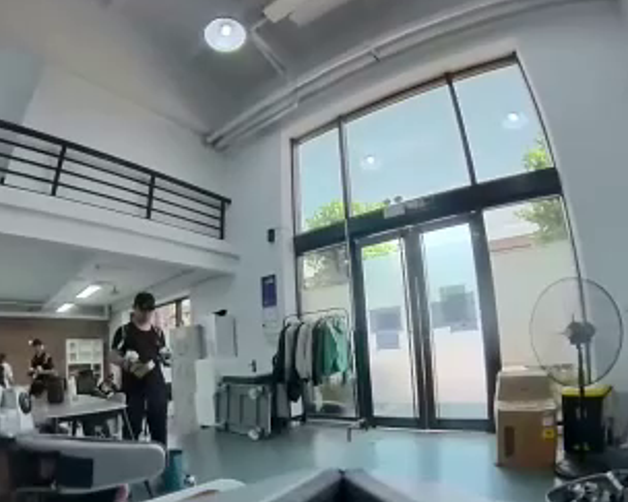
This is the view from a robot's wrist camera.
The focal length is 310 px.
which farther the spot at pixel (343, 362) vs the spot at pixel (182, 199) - the spot at pixel (182, 199)
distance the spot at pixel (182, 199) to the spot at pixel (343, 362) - 12 ft
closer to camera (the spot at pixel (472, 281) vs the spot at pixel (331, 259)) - the spot at pixel (472, 281)
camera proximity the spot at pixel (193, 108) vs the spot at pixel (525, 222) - the spot at pixel (525, 222)
